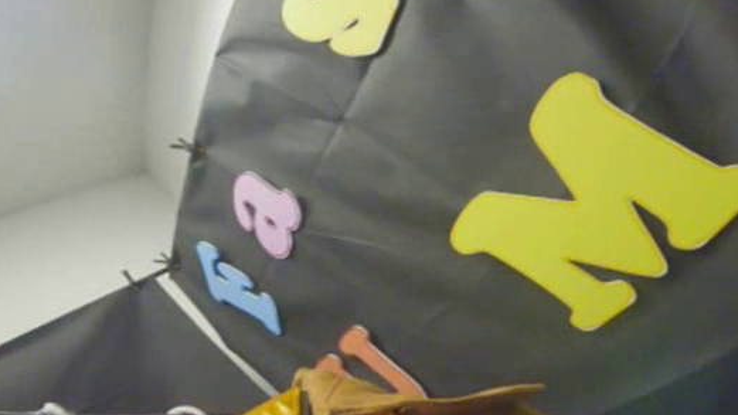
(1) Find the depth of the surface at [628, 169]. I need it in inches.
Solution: 15.7
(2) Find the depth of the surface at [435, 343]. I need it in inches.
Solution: 27.6
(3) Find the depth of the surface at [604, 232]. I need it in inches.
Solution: 17.8
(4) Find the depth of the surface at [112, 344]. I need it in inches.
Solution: 41.4
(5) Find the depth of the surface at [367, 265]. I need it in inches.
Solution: 28.7
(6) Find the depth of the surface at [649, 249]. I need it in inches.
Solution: 16.6
